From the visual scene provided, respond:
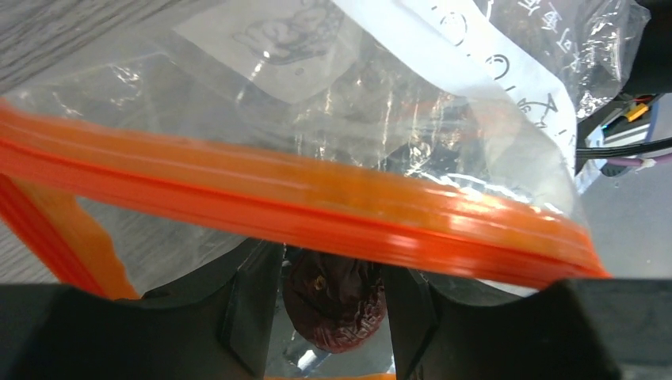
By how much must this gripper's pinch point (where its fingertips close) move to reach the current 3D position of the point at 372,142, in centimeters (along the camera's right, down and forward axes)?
(2.3, -4.4, 3.1)

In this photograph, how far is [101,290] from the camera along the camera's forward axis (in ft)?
0.429

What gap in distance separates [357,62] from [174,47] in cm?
8.2

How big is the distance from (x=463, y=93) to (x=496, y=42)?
39mm

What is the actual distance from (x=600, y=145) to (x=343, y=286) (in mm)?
270

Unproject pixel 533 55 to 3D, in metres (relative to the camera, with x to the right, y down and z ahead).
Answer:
(0.124, -0.084, 0.212)

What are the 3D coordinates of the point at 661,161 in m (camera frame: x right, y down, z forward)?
(0.305, -0.027, 0.318)

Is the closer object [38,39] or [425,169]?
[38,39]

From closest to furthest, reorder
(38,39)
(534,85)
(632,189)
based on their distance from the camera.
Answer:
(38,39), (534,85), (632,189)

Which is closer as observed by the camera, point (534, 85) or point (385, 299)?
point (385, 299)

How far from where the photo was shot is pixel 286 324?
179 mm

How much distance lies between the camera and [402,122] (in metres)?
0.183

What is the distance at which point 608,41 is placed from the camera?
8.85 inches

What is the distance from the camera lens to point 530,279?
0.085 m

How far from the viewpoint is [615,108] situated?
275 millimetres

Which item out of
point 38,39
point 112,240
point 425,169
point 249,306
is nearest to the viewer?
point 249,306

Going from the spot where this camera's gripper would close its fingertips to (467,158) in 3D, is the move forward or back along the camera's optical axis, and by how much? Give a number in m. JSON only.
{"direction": "forward", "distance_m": 0.049}

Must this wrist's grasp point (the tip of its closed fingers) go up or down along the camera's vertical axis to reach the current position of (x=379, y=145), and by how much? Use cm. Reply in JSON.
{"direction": "up", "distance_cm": 4.2}

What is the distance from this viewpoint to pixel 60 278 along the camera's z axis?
124 mm

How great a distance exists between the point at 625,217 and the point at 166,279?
37.7 centimetres

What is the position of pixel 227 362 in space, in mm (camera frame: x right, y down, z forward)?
(-24, 39, 76)

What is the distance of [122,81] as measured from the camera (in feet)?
0.417

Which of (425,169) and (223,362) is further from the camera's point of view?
(425,169)

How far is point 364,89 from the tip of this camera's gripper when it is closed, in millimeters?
76

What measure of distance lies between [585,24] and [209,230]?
0.870 ft

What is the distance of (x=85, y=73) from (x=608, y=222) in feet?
1.256

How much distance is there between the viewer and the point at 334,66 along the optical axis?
0.163m
